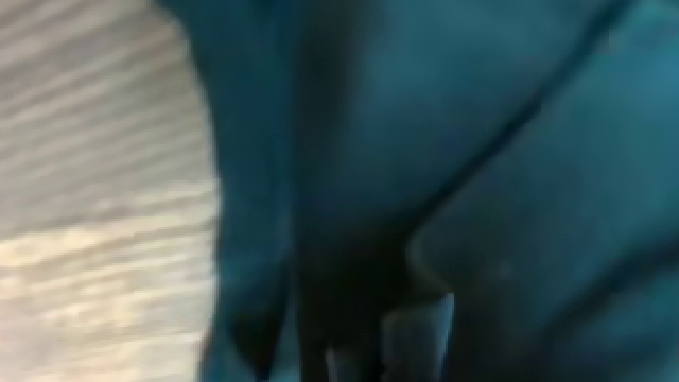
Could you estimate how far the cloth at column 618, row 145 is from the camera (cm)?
Around 19.1cm
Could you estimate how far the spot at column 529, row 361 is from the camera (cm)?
Around 22.0cm
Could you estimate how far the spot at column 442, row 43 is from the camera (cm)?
Around 17.7cm
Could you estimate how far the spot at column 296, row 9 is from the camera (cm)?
Around 17.5cm
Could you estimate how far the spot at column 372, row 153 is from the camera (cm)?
Around 19.2cm
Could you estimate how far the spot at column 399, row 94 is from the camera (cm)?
Around 18.4cm
